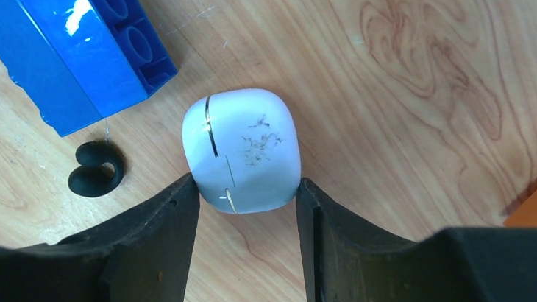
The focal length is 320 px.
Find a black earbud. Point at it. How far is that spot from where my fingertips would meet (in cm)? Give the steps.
Where the fingertips would meet: at (246, 182), depth ≈ 14.9 cm
Black earbud: at (92, 180), depth ≈ 14.5 cm
Forward = object depth - fingertip depth = 14.5 - 14.9 = -0.4 cm
Right of the fingertips ≈ -7.1 cm
Down from the fingertips ≈ -0.1 cm
Straight-line distance = √(forward² + right² + down²) = √((-0.4)² + (-7.1)² + (-0.1)²) = 7.1 cm
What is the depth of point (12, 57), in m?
0.098
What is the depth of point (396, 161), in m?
0.143
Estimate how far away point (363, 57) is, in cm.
12.3
